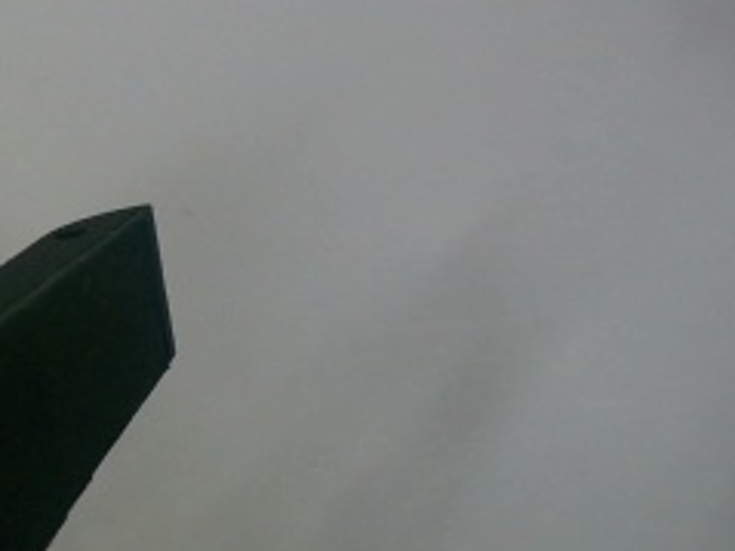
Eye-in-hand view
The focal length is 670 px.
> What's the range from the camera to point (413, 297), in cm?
Point (413, 297) sits about 20.2 cm away.
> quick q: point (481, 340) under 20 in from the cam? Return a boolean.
True
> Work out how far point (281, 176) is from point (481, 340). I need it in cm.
Around 8.6 cm, point to point.
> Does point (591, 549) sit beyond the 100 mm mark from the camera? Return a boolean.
True
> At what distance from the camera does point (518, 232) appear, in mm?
The camera is 210 mm from point (518, 232).
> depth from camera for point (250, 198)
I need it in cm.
It's about 22.1 cm away.
